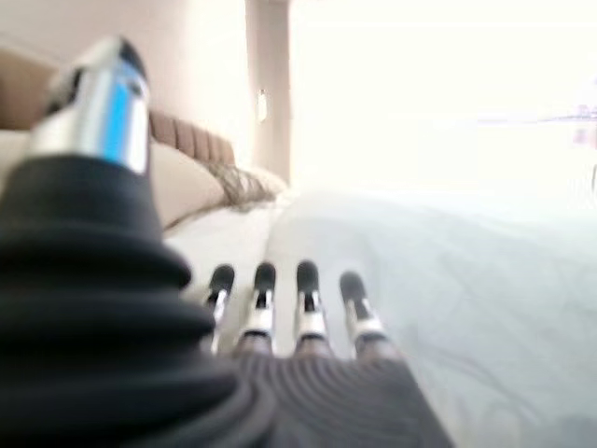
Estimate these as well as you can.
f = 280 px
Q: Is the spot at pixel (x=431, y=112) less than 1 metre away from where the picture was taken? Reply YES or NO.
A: NO.
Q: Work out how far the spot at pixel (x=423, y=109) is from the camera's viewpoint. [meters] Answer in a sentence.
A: From where the picture was taken, the spot at pixel (x=423, y=109) is about 2.28 metres away.
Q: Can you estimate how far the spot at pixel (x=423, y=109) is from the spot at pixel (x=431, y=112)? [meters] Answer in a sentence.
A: As the crow flies, the spot at pixel (x=431, y=112) to the spot at pixel (x=423, y=109) is 0.06 metres.
